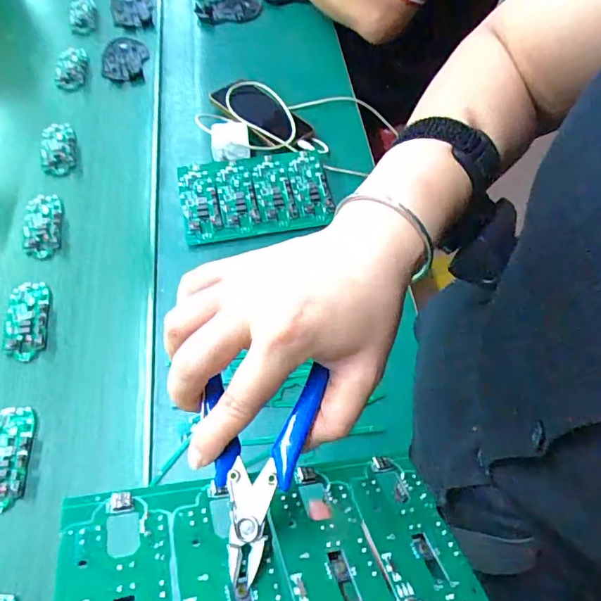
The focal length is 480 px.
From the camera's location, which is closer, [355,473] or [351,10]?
[355,473]

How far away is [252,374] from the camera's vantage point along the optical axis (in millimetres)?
210

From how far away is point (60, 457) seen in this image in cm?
46.7

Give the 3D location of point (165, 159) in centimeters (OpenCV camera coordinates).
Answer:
(-18.7, -19.5, 65.9)

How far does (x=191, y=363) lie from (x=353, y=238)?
0.330 feet

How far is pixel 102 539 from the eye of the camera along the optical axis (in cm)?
21.6

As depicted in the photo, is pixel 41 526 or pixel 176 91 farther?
pixel 176 91

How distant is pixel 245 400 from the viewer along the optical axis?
0.21 m

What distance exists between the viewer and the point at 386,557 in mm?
236

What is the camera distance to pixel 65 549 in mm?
210

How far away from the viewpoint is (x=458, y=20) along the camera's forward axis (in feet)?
2.71

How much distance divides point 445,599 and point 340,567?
51 mm

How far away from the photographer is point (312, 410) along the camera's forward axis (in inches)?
9.31

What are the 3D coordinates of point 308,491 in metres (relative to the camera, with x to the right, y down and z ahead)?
(0.004, 0.105, 0.263)

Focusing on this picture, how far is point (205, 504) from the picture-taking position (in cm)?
24.1

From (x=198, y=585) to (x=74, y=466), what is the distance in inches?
12.23

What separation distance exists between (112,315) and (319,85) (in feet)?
1.94

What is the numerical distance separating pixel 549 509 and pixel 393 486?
9.0 centimetres

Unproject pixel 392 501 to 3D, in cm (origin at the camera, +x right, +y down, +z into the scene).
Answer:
(5.1, 11.2, 26.5)

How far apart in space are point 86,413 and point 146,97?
1.541 ft

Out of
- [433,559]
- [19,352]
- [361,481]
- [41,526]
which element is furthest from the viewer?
[19,352]

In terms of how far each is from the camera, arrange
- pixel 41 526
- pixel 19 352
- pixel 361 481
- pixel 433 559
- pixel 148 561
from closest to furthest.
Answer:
pixel 148 561 → pixel 433 559 → pixel 361 481 → pixel 41 526 → pixel 19 352

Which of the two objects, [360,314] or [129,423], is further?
[129,423]
